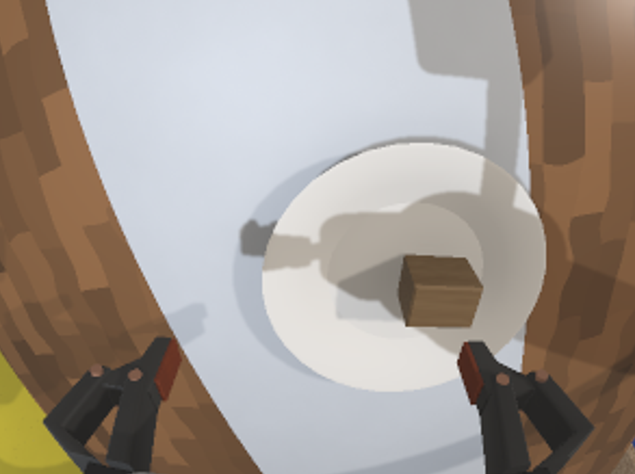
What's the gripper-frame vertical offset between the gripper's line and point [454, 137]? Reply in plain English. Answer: In the tool frame, the up-or-down offset from the tool line to point [454, 137] is 4.8 cm up.
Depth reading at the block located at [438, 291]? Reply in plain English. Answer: The camera sees the block located at [438, 291] at a depth of 21.3 cm.
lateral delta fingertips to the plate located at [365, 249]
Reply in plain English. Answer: The lateral offset of the plate located at [365, 249] from the gripper fingertips is 2.8 cm to the right.
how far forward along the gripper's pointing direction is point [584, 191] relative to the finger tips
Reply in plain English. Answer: Looking down the gripper's axis, the fingertips are behind point [584, 191] by 12.1 cm.
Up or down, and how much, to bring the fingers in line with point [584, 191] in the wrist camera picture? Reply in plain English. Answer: To bring the jaws onto point [584, 191] vertically in the wrist view, the gripper should travel 1.9 cm up.
